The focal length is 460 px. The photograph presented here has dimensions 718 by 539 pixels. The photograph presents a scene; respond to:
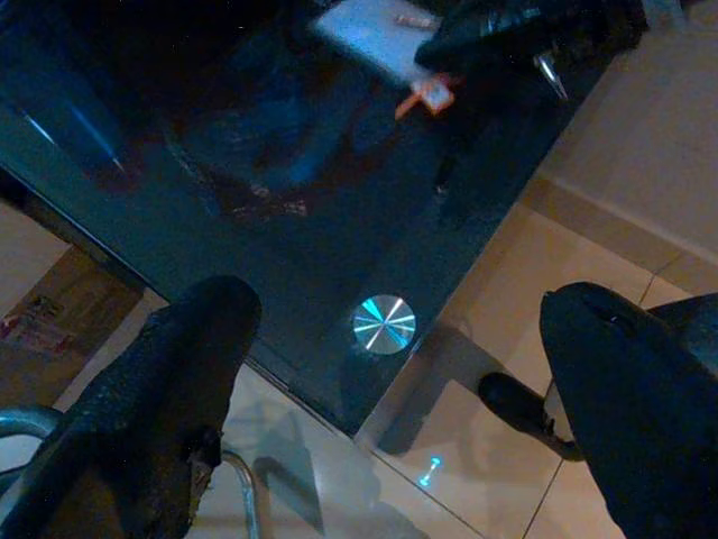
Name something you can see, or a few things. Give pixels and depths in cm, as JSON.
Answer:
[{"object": "key", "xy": [550, 75], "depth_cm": 23.2}]

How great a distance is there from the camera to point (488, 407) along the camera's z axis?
0.733 metres

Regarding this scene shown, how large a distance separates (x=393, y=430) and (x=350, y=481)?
0.101 meters

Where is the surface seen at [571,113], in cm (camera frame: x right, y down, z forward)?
(11.5, -8.9, 24.4)

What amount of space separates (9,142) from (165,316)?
0.863ft

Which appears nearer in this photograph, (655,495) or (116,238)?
(655,495)

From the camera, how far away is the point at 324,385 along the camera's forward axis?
0.657 feet

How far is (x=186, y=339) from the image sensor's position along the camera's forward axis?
7.1cm

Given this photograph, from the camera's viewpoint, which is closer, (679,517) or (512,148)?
(679,517)

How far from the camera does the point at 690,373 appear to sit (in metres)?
0.064

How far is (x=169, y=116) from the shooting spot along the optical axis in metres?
0.262

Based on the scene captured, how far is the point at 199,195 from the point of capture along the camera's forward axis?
0.790 ft

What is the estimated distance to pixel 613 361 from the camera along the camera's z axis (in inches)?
2.93

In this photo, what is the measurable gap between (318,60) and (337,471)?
62.1cm

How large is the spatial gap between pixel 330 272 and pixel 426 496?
1.931 feet

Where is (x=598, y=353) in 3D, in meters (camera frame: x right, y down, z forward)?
(0.041, 0.013, 0.078)

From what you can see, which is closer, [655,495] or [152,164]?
[655,495]

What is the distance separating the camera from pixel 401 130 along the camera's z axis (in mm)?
249
